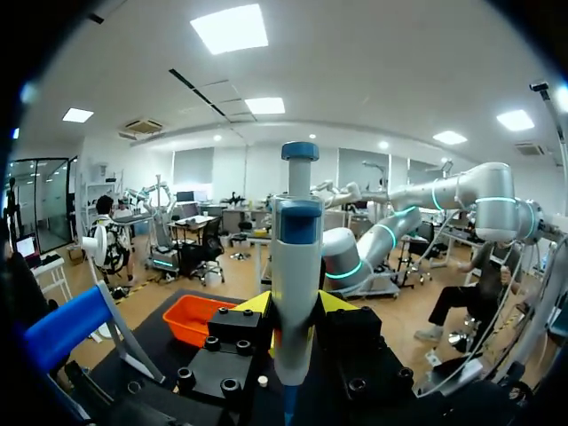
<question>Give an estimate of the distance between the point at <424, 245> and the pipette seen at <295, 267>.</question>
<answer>2.98 meters</answer>
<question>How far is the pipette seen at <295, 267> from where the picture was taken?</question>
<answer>0.08 meters</answer>
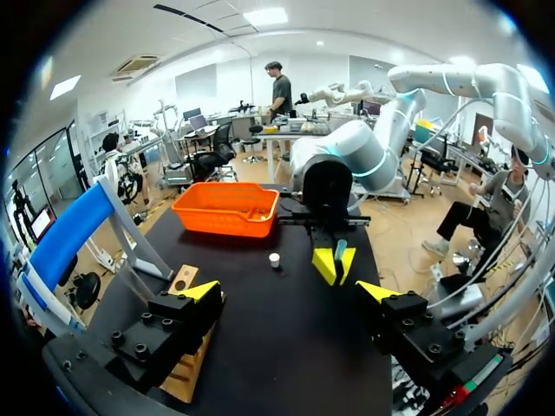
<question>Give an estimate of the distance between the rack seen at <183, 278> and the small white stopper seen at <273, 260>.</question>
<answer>0.19 meters</answer>
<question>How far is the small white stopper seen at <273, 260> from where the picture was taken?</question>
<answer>0.38 meters</answer>
